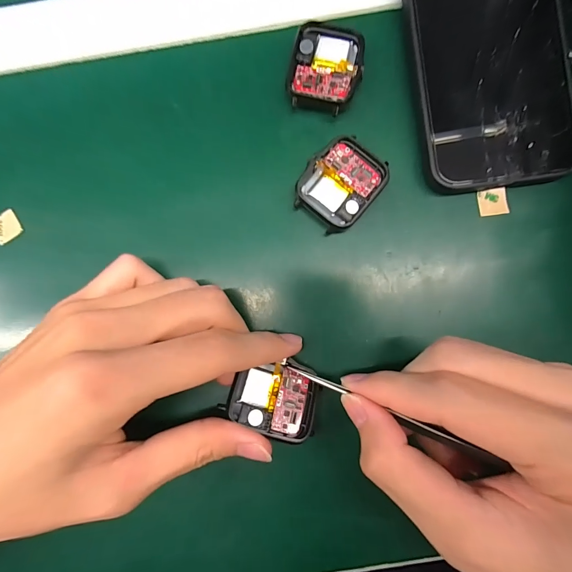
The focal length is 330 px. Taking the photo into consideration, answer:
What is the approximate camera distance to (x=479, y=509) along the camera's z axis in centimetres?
11.5

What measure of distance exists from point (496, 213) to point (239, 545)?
0.226 m

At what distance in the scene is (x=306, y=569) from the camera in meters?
0.169

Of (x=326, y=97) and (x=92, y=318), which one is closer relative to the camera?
(x=92, y=318)

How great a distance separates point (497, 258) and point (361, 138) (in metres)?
0.137

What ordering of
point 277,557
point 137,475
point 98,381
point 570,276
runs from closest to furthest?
point 98,381 < point 137,475 < point 277,557 < point 570,276

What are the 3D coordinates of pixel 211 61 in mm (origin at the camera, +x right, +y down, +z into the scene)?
(-42, -129, 187)

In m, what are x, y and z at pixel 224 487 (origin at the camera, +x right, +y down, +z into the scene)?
(-0.033, 0.107, 0.173)

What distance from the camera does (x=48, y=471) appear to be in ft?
0.361

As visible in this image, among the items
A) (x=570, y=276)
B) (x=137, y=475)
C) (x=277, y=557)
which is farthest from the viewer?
(x=570, y=276)

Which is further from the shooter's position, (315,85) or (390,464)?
(315,85)

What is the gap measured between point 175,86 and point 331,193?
0.367ft

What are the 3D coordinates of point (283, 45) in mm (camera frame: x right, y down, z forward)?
(-1, -131, 178)

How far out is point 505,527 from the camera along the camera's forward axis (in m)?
0.111

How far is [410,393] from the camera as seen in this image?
127 mm

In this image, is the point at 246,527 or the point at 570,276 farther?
the point at 570,276

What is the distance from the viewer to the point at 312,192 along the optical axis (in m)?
0.174

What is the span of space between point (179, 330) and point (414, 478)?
0.108 metres

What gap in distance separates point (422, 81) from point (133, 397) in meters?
0.203

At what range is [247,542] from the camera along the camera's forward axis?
17.3cm

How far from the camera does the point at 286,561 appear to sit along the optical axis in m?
0.171

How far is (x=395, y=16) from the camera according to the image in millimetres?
184

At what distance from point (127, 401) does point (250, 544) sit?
0.121 meters
